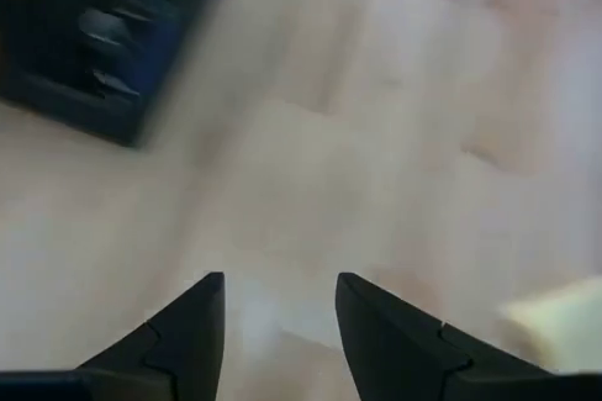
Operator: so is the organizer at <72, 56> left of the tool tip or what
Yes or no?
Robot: yes
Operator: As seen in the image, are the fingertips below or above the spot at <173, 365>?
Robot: In the image, the fingertips are above the spot at <173, 365>.
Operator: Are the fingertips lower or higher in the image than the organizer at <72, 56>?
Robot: In the image, the fingertips appear lower than the organizer at <72, 56>.
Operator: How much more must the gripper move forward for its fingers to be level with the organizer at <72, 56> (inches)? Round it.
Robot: Roughly 5 inches ahead of the tips.
